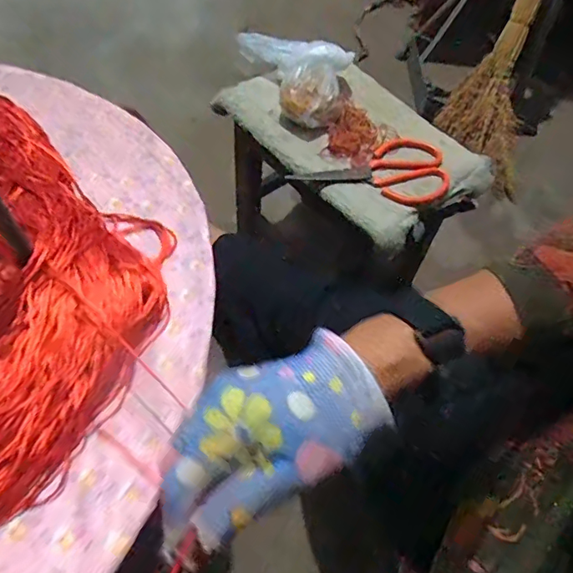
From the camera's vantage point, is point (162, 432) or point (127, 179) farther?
point (127, 179)

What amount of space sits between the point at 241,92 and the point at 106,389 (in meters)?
0.478

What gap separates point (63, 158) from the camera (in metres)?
0.571

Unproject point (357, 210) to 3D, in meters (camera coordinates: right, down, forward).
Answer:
(0.086, -0.091, 0.602)

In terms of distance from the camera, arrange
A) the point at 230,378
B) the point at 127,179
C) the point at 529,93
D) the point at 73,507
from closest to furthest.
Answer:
1. the point at 230,378
2. the point at 73,507
3. the point at 127,179
4. the point at 529,93

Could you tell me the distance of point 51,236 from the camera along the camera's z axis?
426 millimetres

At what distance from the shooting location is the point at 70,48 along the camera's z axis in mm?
1207

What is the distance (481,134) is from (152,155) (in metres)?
0.757

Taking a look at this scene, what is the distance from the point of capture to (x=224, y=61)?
1.162 m

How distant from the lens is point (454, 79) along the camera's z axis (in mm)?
1249

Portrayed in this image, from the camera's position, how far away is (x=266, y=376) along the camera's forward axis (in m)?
0.271

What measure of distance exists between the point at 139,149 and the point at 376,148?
0.993 feet

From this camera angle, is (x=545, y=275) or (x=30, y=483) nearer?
(x=545, y=275)

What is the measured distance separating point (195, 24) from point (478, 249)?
79.4 centimetres

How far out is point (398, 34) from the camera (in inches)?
55.59

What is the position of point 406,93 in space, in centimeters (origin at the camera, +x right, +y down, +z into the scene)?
(32.4, -52.3, 135.6)

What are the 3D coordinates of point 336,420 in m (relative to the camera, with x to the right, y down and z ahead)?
(0.025, 0.068, 0.256)

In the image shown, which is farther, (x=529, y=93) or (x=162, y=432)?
(x=529, y=93)

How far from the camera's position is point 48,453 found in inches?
14.05

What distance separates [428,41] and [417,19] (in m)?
0.115

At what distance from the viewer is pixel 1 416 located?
354 millimetres

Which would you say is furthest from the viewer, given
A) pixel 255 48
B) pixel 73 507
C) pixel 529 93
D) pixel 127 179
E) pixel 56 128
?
pixel 529 93

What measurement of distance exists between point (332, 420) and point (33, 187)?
0.392 metres
